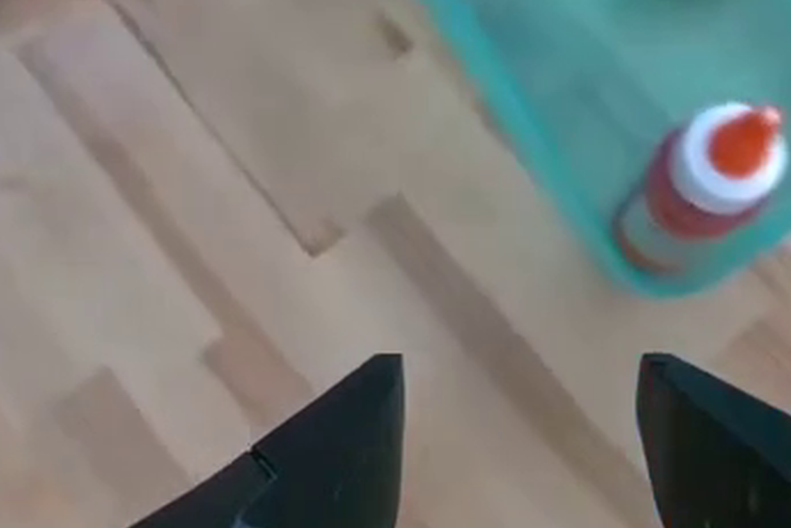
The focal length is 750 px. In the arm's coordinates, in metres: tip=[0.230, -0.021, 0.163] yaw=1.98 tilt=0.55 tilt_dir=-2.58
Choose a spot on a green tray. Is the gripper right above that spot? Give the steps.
Green tray: pixel (599, 53)
Where the gripper would land: (535, 403)
Error right in the picture ≈ 0.028 m
Error up in the picture ≈ 0.140 m
Picture right, in the arm's axes = (cos(yaw), sin(yaw)) = (cos(1.98), sin(1.98)) = (-0.398, 0.917)
Picture up, in the arm's axes = (-sin(yaw), cos(yaw)) = (-0.917, -0.398)
Move = error right * picture right + error up * picture up = 0.028 * (-0.398, 0.917) + 0.140 * (-0.917, -0.398) = (-0.140, -0.030) m
New position = tip + move = (0.230, -0.021) + (-0.140, -0.030) = (0.090, -0.051) m
Distance to move = sqrt((-0.140)^2 + (-0.030)^2) = 0.143 m
Lined up (within 0.02 m)? 0.143 >= 0.02, so no
